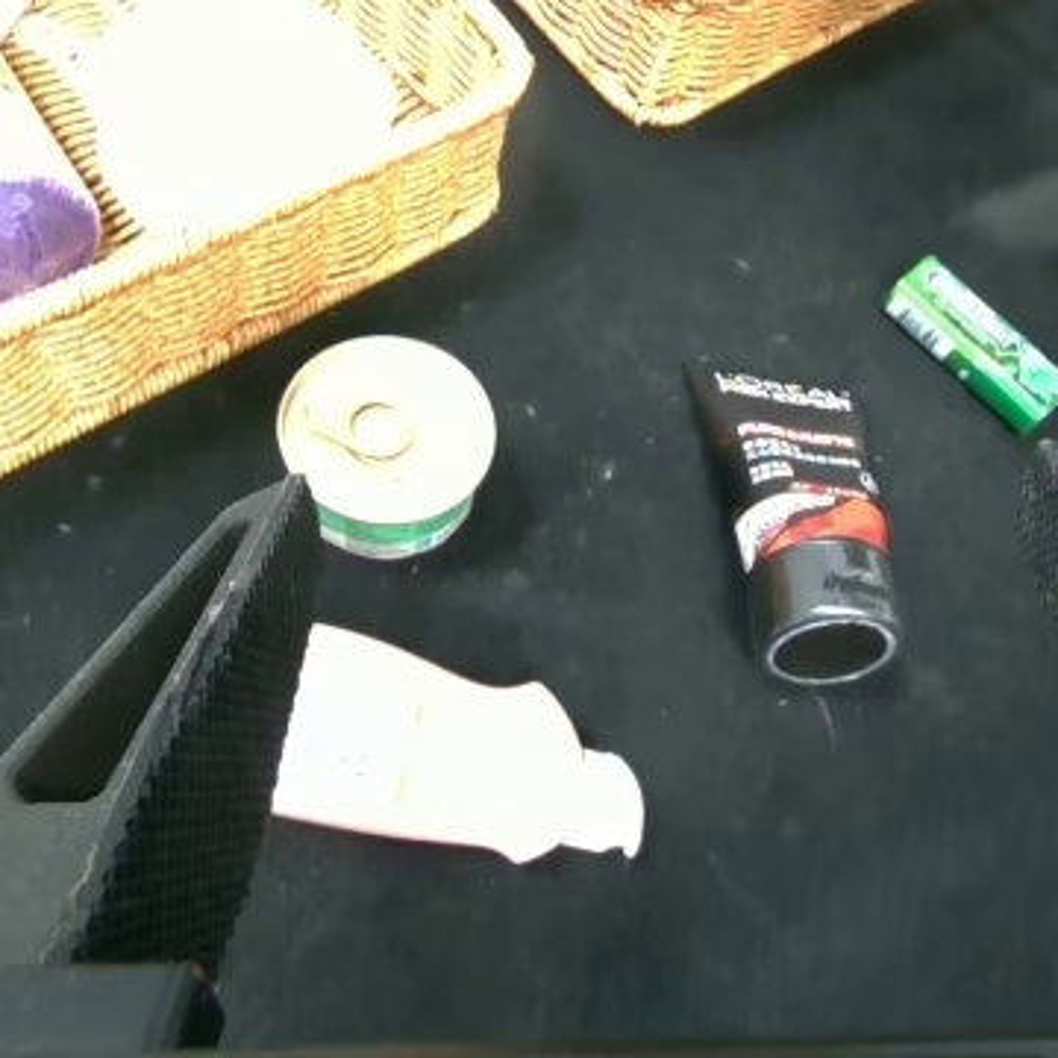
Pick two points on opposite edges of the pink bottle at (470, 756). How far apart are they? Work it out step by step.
True span ≈ 4.5 cm
Opposite edges: (451, 844), (486, 686)
Span in the image = √((486 − 451)² + (844 − 686)²) = 162 px
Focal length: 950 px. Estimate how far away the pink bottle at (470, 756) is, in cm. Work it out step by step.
Distance = focal length × true span / span in the image = 950 × 4.5 / 162 = 26.4 cm
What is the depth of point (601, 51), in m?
0.409
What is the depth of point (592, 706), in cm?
30.6
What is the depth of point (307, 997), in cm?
25.4
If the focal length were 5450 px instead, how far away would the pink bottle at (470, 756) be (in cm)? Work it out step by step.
Distance = focal length × true span / span in the image = 5450 × 4.5 / 162 = 151.4 cm
